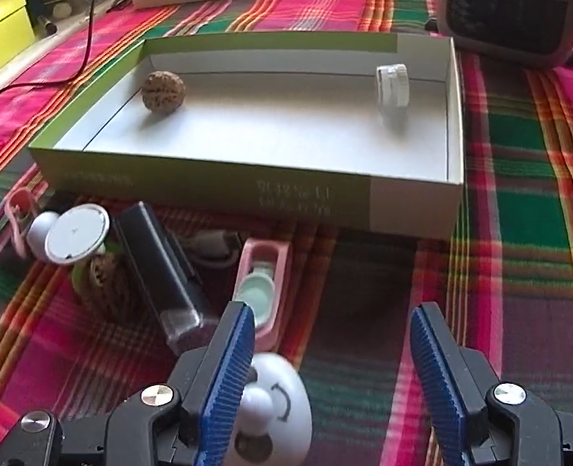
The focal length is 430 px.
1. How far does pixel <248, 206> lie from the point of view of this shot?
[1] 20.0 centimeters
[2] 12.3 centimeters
1
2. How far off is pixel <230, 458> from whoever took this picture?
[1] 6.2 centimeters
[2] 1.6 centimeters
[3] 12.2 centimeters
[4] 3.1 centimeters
3
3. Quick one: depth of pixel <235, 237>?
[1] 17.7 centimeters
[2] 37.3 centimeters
1
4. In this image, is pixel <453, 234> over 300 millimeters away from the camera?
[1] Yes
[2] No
2
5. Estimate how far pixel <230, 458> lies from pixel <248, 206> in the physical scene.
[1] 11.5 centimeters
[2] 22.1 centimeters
1
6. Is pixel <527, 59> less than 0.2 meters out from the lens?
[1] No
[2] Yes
1
